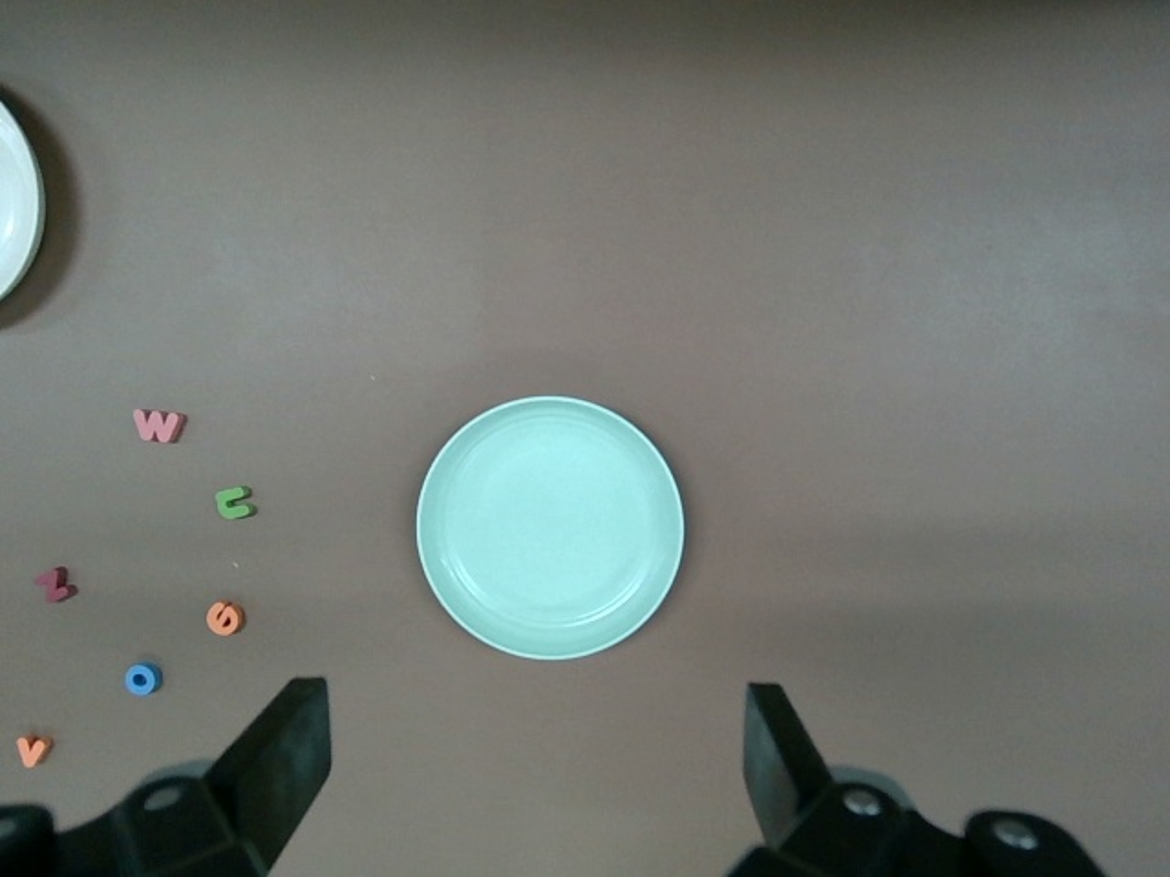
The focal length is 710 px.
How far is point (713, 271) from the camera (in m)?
0.526
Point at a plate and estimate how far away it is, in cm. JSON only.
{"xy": [551, 507], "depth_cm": 54.2}
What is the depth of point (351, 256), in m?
0.536
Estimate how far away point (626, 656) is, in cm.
55.5
